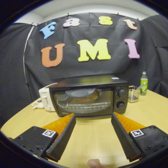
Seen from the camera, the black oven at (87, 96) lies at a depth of 268 mm.
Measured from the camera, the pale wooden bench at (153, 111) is 228 mm away.
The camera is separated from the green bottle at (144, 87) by 432 mm.
